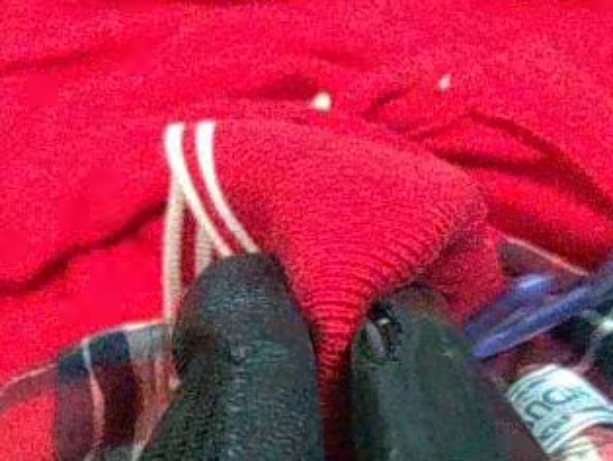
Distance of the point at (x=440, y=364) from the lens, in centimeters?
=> 7.0
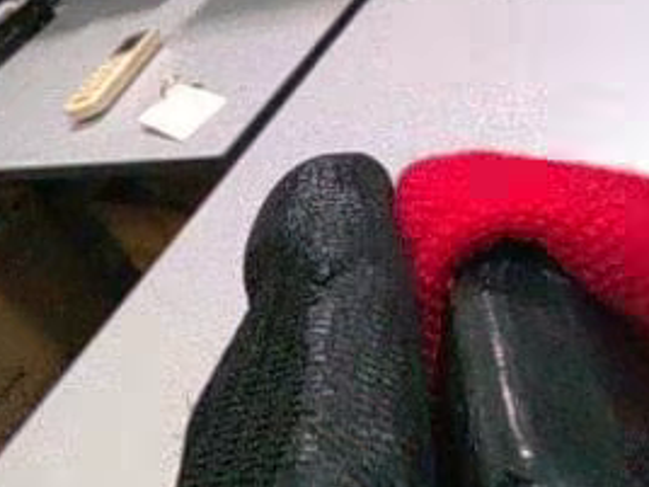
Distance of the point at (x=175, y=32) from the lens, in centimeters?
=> 99.2
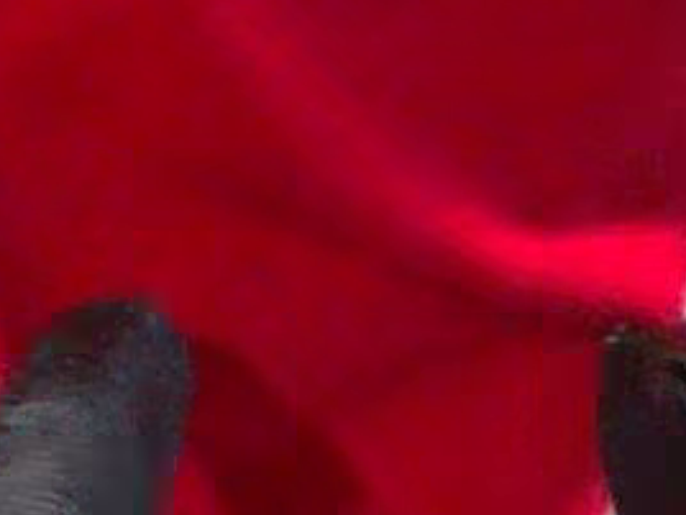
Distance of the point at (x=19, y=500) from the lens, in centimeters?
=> 6.3
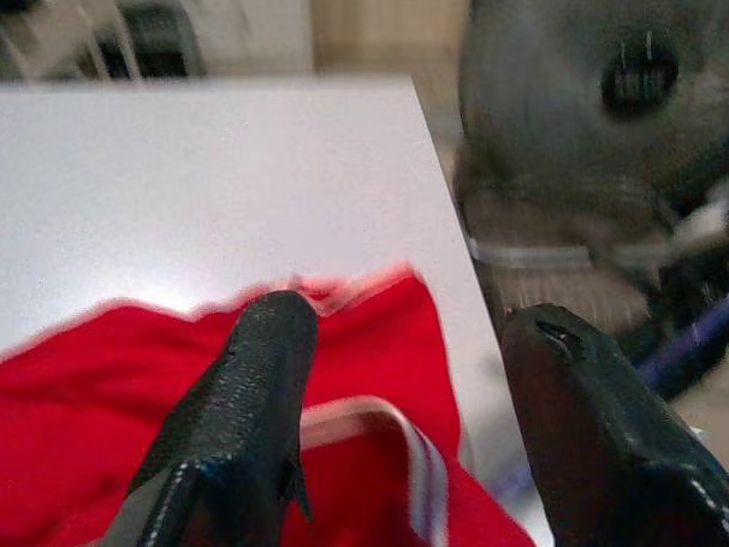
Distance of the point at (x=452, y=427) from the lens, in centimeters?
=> 27.2
